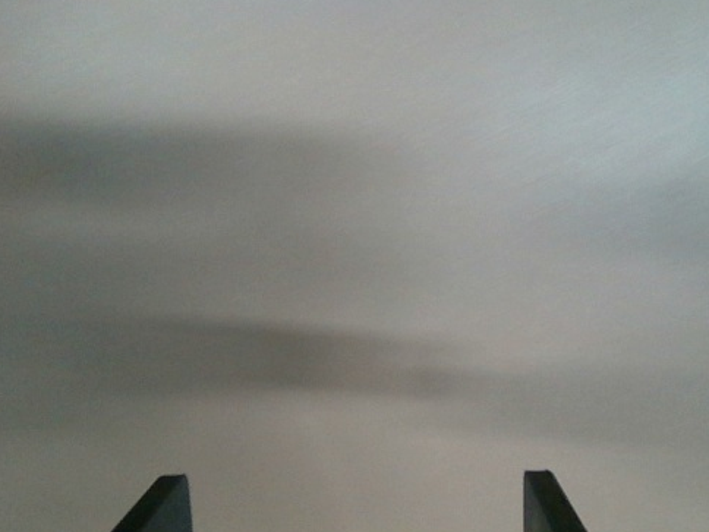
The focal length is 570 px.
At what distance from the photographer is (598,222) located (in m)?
0.235

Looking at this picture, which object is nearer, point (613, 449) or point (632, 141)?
point (632, 141)

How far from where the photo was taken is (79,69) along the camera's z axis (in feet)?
0.783

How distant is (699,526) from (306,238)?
0.773 ft

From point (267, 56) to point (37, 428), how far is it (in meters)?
0.202

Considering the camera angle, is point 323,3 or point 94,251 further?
point 94,251

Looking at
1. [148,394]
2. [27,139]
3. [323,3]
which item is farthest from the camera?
[148,394]

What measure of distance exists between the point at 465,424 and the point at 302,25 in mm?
186

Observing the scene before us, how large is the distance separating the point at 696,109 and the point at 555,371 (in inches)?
4.96

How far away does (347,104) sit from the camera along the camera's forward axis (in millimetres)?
233

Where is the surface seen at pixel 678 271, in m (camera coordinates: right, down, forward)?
(0.142, 0.003, 0.237)

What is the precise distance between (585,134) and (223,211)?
15.5 cm

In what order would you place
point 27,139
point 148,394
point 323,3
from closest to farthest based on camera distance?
point 323,3 < point 27,139 < point 148,394

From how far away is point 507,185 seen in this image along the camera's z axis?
9.25 inches

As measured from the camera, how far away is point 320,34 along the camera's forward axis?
0.228 meters

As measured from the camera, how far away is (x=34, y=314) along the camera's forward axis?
26.3 cm

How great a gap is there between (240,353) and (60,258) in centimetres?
8.8

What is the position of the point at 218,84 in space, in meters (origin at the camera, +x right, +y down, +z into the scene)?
(-0.055, -0.074, 0.236)

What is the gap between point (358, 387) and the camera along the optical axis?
25.9cm

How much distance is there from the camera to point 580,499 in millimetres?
263

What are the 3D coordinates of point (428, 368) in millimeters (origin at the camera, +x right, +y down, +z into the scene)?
(34, 46, 255)

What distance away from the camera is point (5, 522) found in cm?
28.8

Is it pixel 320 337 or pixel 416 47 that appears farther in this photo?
pixel 320 337
